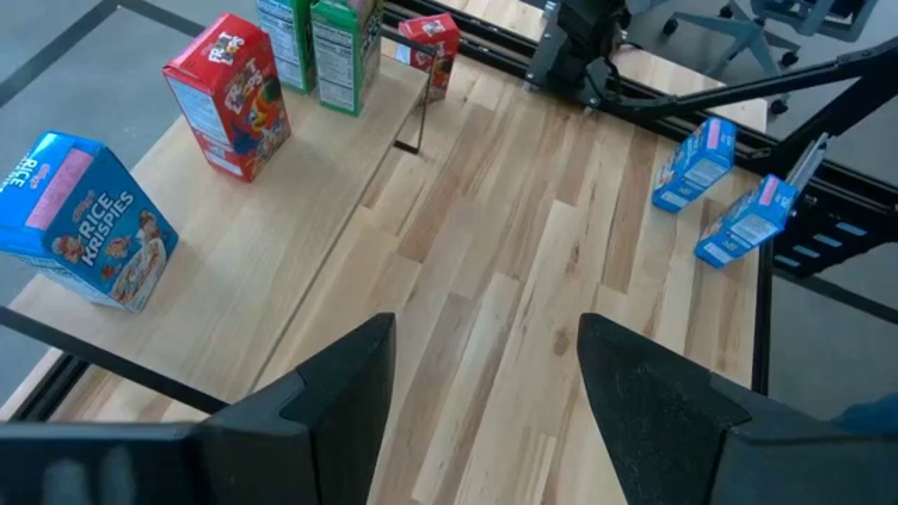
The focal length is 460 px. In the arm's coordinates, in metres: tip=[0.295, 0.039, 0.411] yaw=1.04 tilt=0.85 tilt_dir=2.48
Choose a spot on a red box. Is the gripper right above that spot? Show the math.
Red box: pixel (222, 72)
Spot straight below the gripper: (407, 461)
Error right in the image ≈ -0.157 m
Error up in the image ≈ 0.236 m
Image right, in the arm's axes = (cos(yaw), sin(yaw)) = (cos(1.04), sin(1.04)) = (0.506, 0.862)
Image up, in the arm's axes = (-sin(yaw), cos(yaw)) = (-0.862, 0.506)
Move = error right × image right + error up × image up = -0.157 × (0.506, 0.862) + 0.236 × (-0.862, 0.506) = (-0.283, -0.016) m
Target = tip + move = (0.295, 0.039) + (-0.283, -0.016) = (0.012, 0.023) m
Distance to move = √((-0.283)² + (-0.016)²) = 0.283 m
Lined up (within 0.02 m)? 0.283 ≥ 0.02, so no
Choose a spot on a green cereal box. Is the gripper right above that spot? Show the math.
Green cereal box: pixel (359, 27)
Spot straight below the gripper: (407, 461)
Error right in the image ≈ -0.068 m
Error up in the image ≈ 0.323 m
Image right, in the arm's axes = (cos(yaw), sin(yaw)) = (cos(1.04), sin(1.04)) = (0.506, 0.862)
Image up, in the arm's axes = (-sin(yaw), cos(yaw)) = (-0.862, 0.506)
Move = error right × image right + error up × image up = -0.068 × (0.506, 0.862) + 0.323 × (-0.862, 0.506) = (-0.313, 0.105) m
Target = tip + move = (0.295, 0.039) + (-0.313, 0.105) = (-0.018, 0.144) m
Distance to move = √((-0.313)² + 0.105²) = 0.330 m
Lined up (within 0.02 m)? 0.330 ≥ 0.02, so no
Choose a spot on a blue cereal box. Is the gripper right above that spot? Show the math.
Blue cereal box: pixel (86, 229)
Spot straight below the gripper: (407, 461)
Error right in the image ≈ -0.221 m
Error up in the image ≈ 0.115 m
Image right, in the arm's axes = (cos(yaw), sin(yaw)) = (cos(1.04), sin(1.04)) = (0.506, 0.862)
Image up, in the arm's axes = (-sin(yaw), cos(yaw)) = (-0.862, 0.506)
Move = error right × image right + error up × image up = -0.221 × (0.506, 0.862) + 0.115 × (-0.862, 0.506) = (-0.211, -0.132) m
Target = tip + move = (0.295, 0.039) + (-0.211, -0.132) = (0.084, -0.093) m
Distance to move = √((-0.211)² + (-0.132)²) = 0.249 m
Lined up (within 0.02 m)? 0.249 ≥ 0.02, so no
